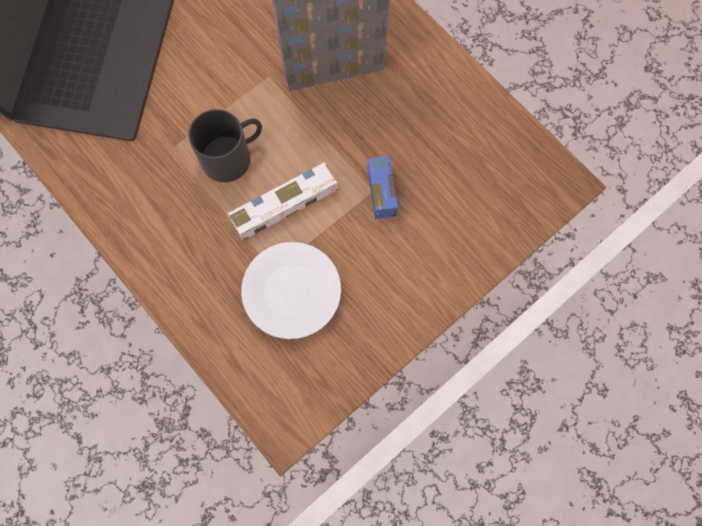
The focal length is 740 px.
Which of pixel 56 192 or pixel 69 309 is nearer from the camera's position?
pixel 56 192

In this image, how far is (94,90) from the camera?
4.515 ft

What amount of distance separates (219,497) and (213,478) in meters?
0.054

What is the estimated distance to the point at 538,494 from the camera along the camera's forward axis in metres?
1.994

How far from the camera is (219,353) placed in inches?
49.46

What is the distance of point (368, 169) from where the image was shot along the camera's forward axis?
52.32 inches

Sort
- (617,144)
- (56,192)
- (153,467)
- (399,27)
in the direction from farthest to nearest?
(617,144)
(153,467)
(399,27)
(56,192)

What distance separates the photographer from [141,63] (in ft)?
4.568

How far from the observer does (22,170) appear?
224.7 cm

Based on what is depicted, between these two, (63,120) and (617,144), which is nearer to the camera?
(63,120)

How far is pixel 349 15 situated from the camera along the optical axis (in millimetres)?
1204

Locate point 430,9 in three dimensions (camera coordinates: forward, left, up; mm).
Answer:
(2400, -259, 828)

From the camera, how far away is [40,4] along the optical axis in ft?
4.599

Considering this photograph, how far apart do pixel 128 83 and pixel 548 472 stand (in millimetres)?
1462

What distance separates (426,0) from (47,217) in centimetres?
138.0

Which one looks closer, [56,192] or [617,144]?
[56,192]

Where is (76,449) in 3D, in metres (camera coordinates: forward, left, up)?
(2.025, 0.754, -0.513)

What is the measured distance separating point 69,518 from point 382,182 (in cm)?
134.6

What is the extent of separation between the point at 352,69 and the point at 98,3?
1.689ft

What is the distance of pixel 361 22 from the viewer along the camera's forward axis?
1.232 m

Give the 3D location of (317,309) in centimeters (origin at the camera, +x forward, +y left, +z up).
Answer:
(126.7, 5.8, -8.1)

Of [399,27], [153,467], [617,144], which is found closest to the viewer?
[399,27]

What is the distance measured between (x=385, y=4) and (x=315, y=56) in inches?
6.44
